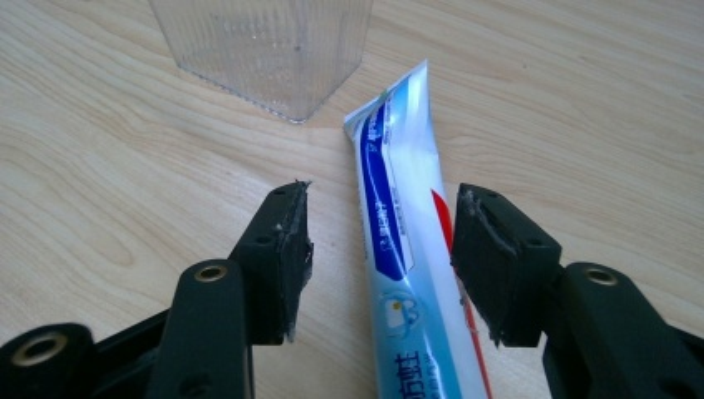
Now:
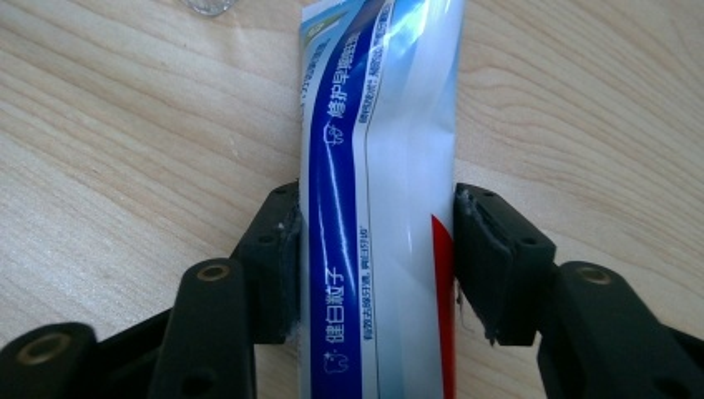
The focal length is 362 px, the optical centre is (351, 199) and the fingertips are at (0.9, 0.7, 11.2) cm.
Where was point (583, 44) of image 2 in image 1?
[519, 120]
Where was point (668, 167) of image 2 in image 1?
[598, 181]
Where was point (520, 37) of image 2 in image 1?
[478, 120]
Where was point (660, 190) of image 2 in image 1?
[597, 195]
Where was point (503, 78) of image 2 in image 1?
[471, 140]
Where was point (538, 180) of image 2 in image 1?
[508, 192]
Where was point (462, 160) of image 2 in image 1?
[454, 183]
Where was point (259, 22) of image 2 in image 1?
[325, 124]
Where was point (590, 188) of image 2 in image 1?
[545, 195]
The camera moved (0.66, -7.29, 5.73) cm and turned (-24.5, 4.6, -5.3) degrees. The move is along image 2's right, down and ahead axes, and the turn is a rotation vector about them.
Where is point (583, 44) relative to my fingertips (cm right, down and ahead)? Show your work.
Match in image 1: (519, 120)
Lens distortion: small
With the camera's turn undone = (519, 120) rotated by (24.5, -4.6, 5.3) degrees = (530, -45)
Disparity in y = -45 - 44 = -89 px
Pixels from centre = -45 - 199 = -244 px
Depth = (focal length * move down - pixels from centre * move ahead) / disparity = (362 * (-7.29) - (-244) * 5.73) / (-89) = (-2638.98 - (-1398.12)) / (-89) = -1240.86 / (-89) = 13.9 cm
Right of the camera = (x - centre x) * depth / focal length = (583 - 351) * 13.9 / 362 = 8.9 cm
Down from the camera = (y - centre y) * depth / focal length = (44 - 199) * 13.9 / 362 = -6.0 cm
From the fingertips = (right, down, depth) - fingertips = (8.9, -6.0, 13.9) - (0.9, 0.7, 11.2) = (8.0, -6.7, 2.7) cm
Between the fingers? no
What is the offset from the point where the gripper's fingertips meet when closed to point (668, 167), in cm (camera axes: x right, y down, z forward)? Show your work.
Match in image 1: (598, 181)
Lens distortion: small
With the camera's turn undone = (598, 181) rotated by (24.5, -4.6, 5.3) degrees = (588, 42)
Disparity in y = 42 - 167 = -125 px
Pixels from centre = 42 - 199 = -157 px
Depth = (focal length * move down - pixels from centre * move ahead) / disparity = (362 * (-7.29) - (-157) * 5.73) / (-125) = (-2638.98 - (-899.61)) / (-125) = -1739.37 / (-125) = 13.9 cm
Right of the camera = (x - centre x) * depth / focal length = (668 - 351) * 13.9 / 362 = 12.2 cm
Down from the camera = (y - centre y) * depth / focal length = (167 - 199) * 13.9 / 362 = -1.2 cm
From the fingertips = (right, down, depth) - fingertips = (12.2, -1.2, 13.9) - (0.9, 0.7, 11.2) = (11.3, -1.9, 2.7) cm
Between the fingers? no
